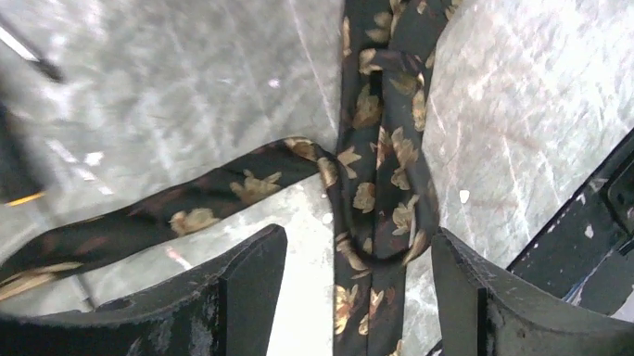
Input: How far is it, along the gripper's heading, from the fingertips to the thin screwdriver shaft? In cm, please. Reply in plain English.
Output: Looks like 10.8 centimeters.
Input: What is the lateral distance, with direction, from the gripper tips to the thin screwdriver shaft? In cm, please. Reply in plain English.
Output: My estimate is 18.6 centimeters left.
